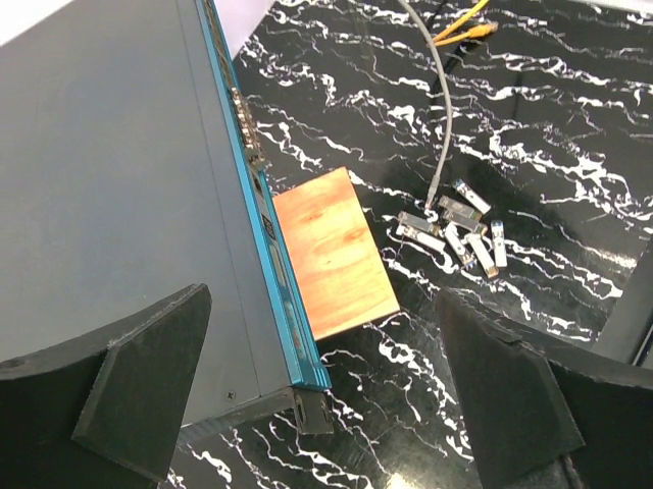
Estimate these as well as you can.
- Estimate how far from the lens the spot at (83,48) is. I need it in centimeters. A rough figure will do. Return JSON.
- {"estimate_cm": 35}
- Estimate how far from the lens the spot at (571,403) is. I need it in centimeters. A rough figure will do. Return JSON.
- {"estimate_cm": 7}
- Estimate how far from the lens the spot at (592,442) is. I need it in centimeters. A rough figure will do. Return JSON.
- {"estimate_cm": 6}
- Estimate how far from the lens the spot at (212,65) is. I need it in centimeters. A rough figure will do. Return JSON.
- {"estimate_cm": 28}
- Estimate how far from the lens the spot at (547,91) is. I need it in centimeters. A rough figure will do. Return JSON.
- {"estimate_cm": 54}
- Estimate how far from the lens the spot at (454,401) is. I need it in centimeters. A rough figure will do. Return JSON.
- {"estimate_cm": 45}
